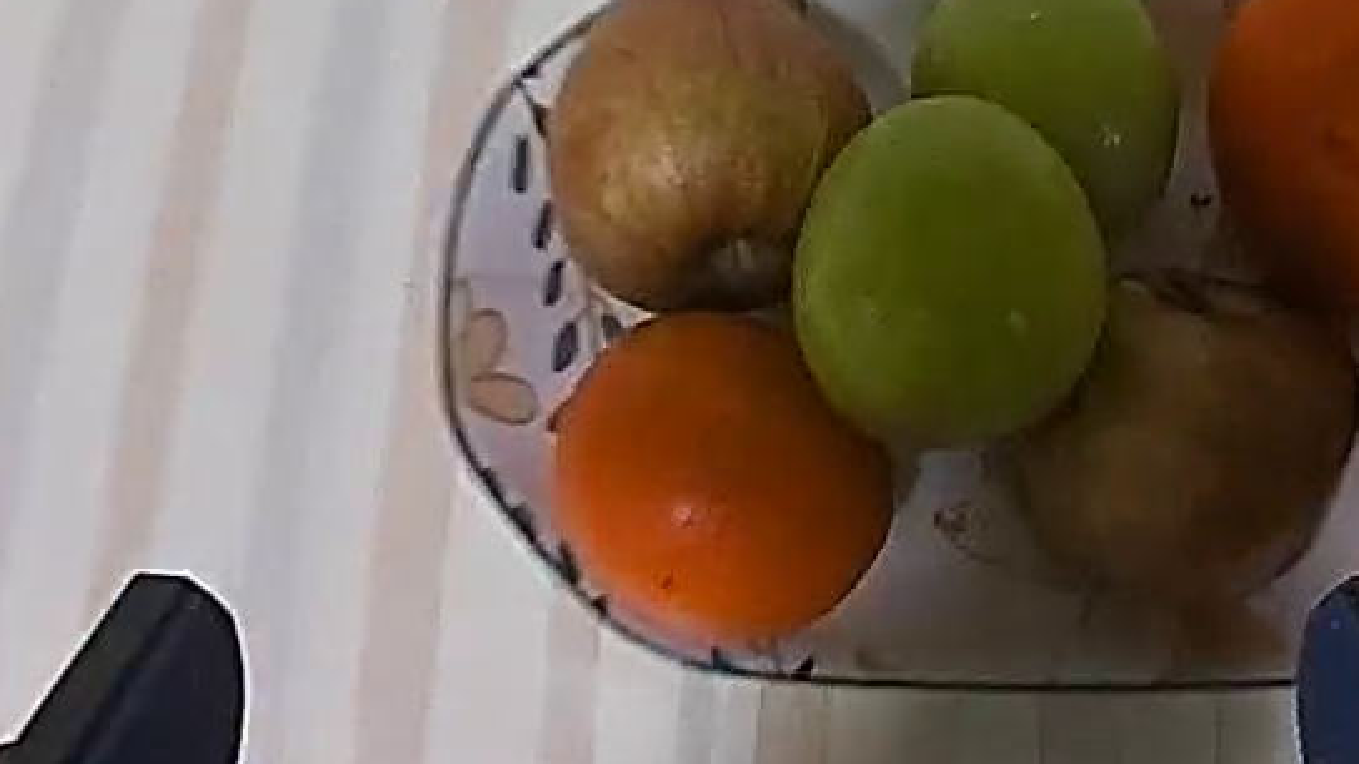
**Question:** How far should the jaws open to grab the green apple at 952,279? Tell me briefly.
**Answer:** Best guess: 53 millimeters.

